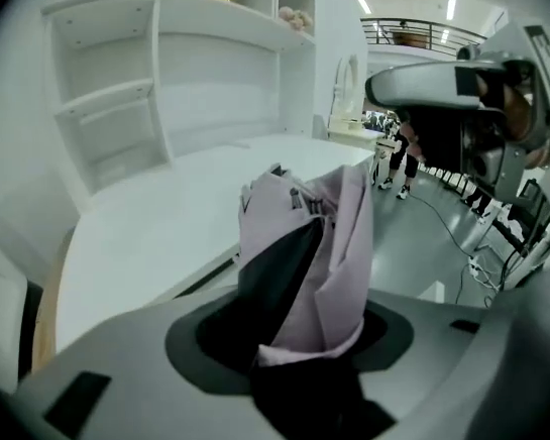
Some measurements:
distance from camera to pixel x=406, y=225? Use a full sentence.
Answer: The z-distance from the camera to pixel x=406, y=225 is 50.5 in.
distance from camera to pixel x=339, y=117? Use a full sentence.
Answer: The z-distance from the camera to pixel x=339, y=117 is 48.8 in.
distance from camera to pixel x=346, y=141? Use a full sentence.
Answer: The z-distance from the camera to pixel x=346, y=141 is 45.4 in.
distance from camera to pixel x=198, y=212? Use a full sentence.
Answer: The z-distance from the camera to pixel x=198, y=212 is 9.4 in.
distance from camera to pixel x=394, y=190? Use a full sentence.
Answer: The z-distance from the camera to pixel x=394, y=190 is 71.8 in.
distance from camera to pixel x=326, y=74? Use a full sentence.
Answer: The z-distance from the camera to pixel x=326, y=74 is 35.4 in.
